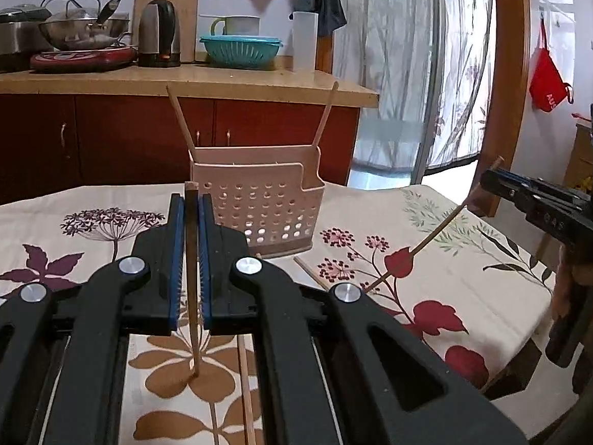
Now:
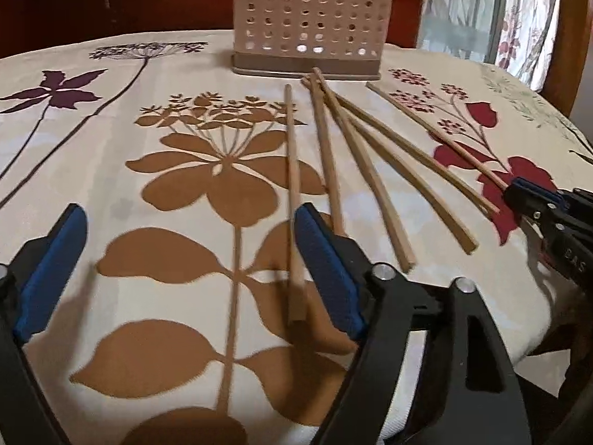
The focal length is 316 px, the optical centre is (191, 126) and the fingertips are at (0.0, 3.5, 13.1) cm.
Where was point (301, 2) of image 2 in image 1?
[248, 209]
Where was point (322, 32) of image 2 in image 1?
[264, 227]
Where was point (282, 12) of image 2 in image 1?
[231, 217]
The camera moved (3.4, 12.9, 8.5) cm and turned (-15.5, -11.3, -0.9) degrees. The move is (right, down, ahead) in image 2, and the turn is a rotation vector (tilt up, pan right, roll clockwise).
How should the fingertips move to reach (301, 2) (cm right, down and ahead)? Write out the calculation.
Match in image 1: (248, 209)
Lens distortion: too large to triangulate
Estimated depth ≈ 29.3 cm
Right of the camera ≈ 11.4 cm
Down from the camera ≈ -12.8 cm
From the fingertips = (right, down, depth) - fingertips = (11.4, -12.8, 29.3) - (0.0, 3.5, 13.1) = (11.4, -16.3, 16.2) cm
Would the fingertips close on that exact spot? no
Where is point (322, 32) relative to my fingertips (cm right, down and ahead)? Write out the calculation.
Match in image 1: (264, 227)
Lens distortion: too large to triangulate
Estimated depth ≈ 30.6 cm
Right of the camera ≈ 14.0 cm
Down from the camera ≈ -10.1 cm
From the fingertips = (right, down, depth) - fingertips = (14.0, -10.1, 30.6) - (0.0, 3.5, 13.1) = (14.0, -13.6, 17.5) cm
Would the fingertips close on that exact spot? no
